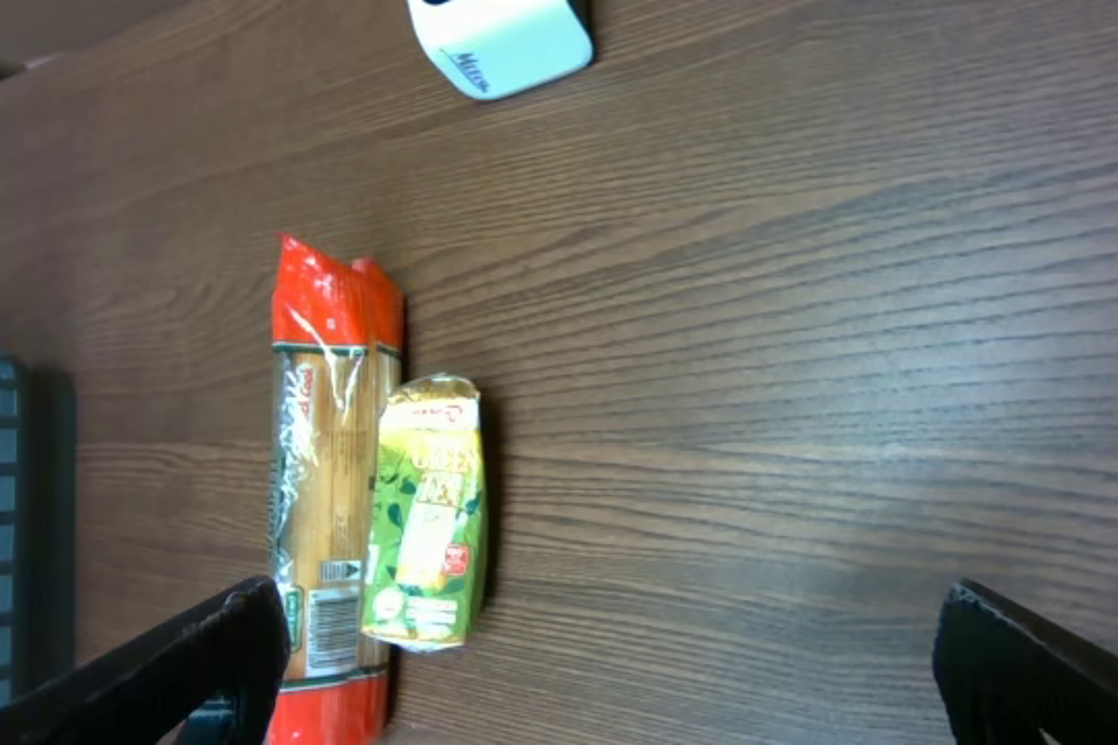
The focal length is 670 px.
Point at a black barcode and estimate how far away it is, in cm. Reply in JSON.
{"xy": [334, 607], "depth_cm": 35.5}
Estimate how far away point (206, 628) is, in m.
0.078
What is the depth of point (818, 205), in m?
0.322
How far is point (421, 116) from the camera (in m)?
0.438
